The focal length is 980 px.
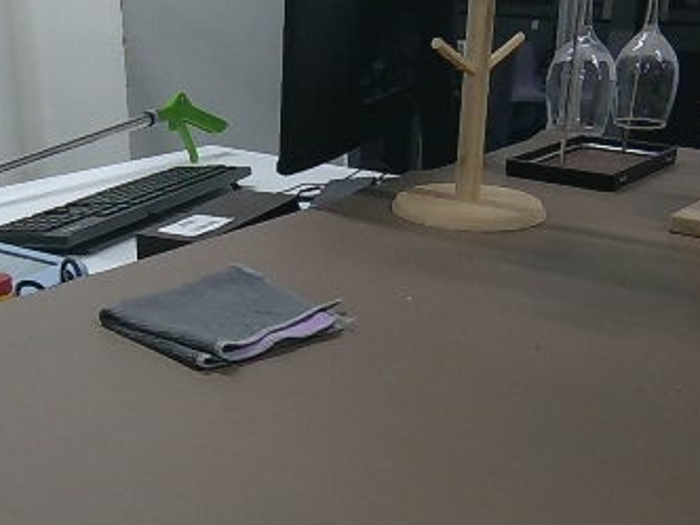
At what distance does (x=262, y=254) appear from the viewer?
839 mm

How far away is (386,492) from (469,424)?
0.288 ft

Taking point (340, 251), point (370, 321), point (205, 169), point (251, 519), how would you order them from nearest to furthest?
point (251, 519) < point (370, 321) < point (340, 251) < point (205, 169)

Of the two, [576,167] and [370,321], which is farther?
[576,167]

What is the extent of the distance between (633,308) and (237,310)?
11.35 inches

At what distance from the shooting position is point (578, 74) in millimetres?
1126

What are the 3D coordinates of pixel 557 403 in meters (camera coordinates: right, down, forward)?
(0.119, 0.081, 0.562)

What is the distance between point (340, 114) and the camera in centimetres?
109.3

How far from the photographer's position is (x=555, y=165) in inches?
46.25

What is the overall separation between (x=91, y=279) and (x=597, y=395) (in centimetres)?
40.0

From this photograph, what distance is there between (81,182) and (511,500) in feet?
4.085

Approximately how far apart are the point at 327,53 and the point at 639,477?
66.3cm

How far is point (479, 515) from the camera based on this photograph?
0.443 m

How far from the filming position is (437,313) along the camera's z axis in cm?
70.2

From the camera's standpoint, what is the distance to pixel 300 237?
893 millimetres

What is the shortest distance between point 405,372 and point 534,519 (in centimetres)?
17.4

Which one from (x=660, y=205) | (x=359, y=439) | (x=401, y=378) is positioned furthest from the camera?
(x=660, y=205)

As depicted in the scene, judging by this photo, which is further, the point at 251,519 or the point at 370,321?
the point at 370,321

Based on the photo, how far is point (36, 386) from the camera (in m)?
0.570

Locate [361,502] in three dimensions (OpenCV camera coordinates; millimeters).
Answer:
(5, 112, 453)

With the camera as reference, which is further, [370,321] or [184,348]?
[370,321]

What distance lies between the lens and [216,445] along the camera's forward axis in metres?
0.502

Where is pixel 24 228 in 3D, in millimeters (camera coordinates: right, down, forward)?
(-398, -41, 1196)
